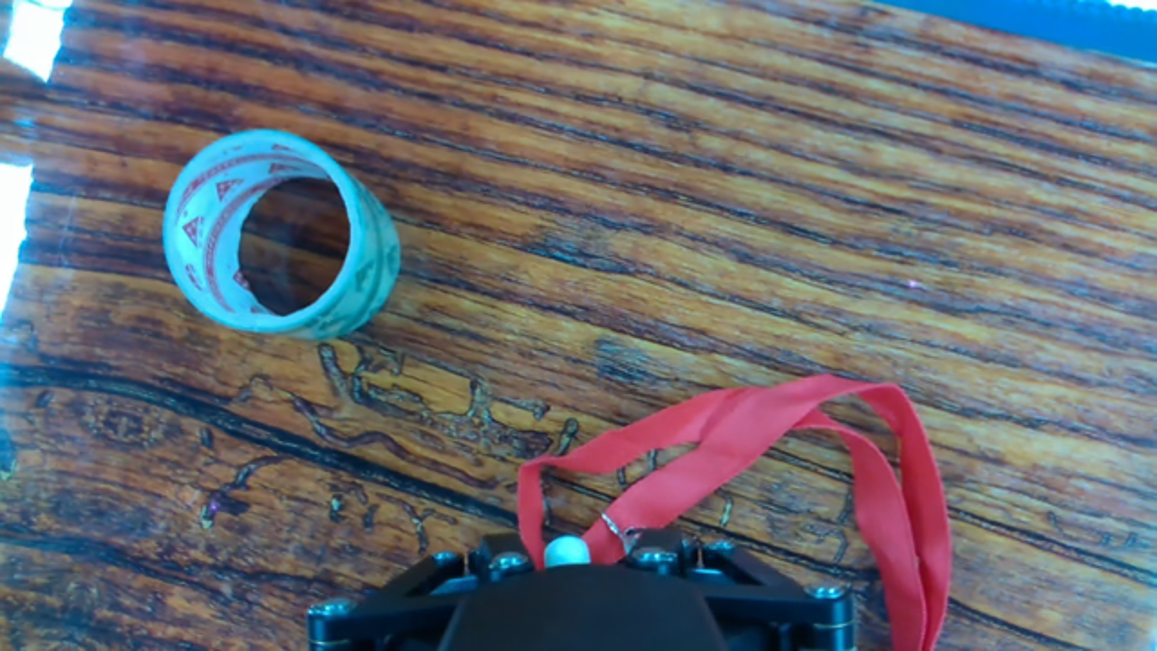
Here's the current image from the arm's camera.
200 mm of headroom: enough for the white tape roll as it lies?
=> yes
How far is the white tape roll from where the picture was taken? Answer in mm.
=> about 377 mm
